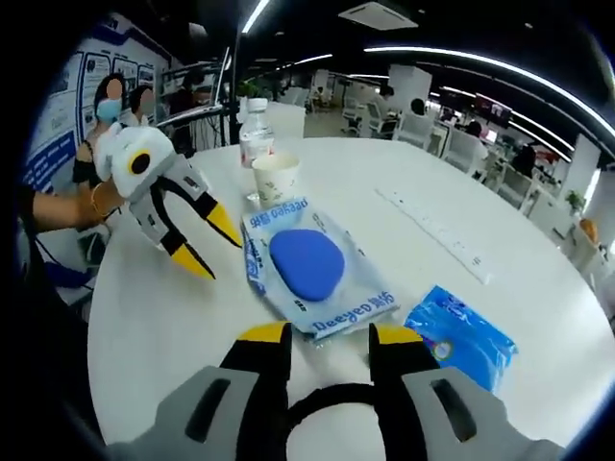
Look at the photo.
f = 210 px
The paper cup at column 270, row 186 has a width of 6.0cm.
